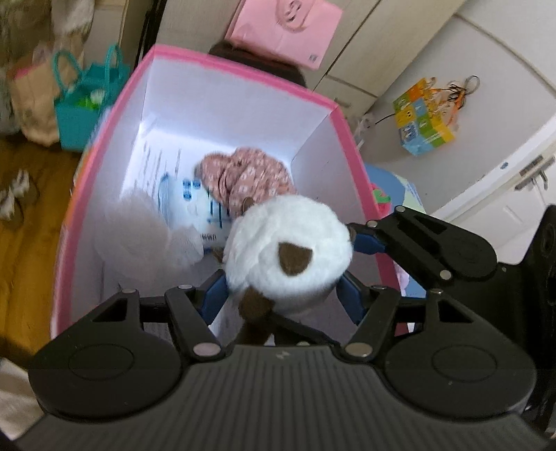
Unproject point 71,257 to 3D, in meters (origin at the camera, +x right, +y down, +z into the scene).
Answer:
(-0.095, 0.020, 0.088)

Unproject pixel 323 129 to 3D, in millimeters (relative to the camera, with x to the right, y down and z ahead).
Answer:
(48, -96, 280)

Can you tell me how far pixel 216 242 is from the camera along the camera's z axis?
22.1 cm

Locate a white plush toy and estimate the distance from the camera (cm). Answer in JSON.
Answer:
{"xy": [288, 243], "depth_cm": 12.6}

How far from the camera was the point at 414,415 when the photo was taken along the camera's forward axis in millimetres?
35

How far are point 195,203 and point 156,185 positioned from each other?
0.052 m

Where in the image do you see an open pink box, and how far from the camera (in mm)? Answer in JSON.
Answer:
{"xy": [222, 62], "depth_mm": 209}

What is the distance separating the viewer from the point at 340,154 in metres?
0.252

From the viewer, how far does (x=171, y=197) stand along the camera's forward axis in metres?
0.216

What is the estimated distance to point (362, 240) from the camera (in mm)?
167

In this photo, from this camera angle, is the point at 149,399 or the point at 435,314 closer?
the point at 149,399

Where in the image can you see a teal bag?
(83, 104)

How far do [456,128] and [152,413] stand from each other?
106.8cm

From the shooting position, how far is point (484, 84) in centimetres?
65.1

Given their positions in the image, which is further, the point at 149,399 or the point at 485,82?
the point at 485,82

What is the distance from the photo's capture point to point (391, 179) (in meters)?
0.475

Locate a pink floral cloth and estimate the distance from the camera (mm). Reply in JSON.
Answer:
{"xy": [243, 177], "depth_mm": 211}

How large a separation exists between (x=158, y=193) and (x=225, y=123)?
10.6 centimetres

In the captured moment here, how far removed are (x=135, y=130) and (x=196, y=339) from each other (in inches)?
9.32

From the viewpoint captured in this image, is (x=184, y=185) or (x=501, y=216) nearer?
(x=184, y=185)

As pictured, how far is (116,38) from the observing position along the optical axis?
2.265 ft
